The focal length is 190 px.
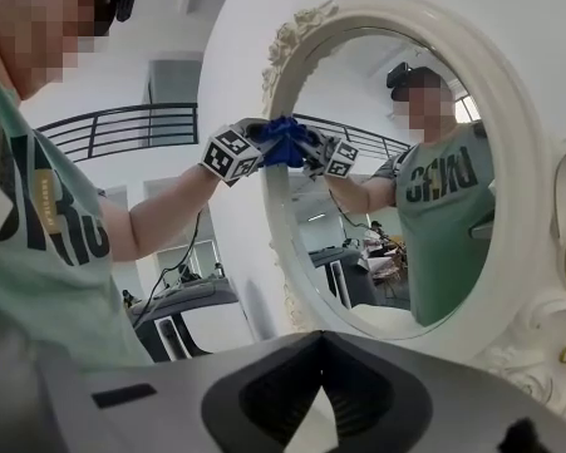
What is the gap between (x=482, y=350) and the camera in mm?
106

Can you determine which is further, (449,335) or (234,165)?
(234,165)

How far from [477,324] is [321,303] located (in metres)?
0.328

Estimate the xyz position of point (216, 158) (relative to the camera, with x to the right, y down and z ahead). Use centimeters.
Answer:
(-12.5, -12.4, 34.3)

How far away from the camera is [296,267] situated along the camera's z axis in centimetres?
48.1

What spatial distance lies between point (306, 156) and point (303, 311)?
1.326ft

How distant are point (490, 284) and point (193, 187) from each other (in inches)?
19.69

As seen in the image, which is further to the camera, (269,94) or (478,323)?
(269,94)

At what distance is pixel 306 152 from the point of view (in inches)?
17.75

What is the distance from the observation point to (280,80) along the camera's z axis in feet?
1.267

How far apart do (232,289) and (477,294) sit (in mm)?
979

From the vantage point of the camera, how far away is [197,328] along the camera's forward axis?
70.5 centimetres

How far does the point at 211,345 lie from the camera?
27.76 inches

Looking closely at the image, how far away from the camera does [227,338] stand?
75.8 centimetres

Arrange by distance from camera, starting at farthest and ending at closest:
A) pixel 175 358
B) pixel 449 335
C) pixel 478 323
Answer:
pixel 175 358 → pixel 449 335 → pixel 478 323

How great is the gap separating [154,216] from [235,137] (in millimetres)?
238

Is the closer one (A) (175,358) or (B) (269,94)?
(B) (269,94)

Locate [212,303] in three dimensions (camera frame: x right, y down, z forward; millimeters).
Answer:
(-314, 326, 786)

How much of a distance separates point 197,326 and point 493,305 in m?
0.885

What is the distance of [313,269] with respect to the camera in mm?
479

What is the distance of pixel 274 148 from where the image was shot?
0.448 m

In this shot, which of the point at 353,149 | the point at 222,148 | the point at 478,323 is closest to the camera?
the point at 478,323

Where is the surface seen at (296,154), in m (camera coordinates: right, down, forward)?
(0.031, -0.181, 0.466)
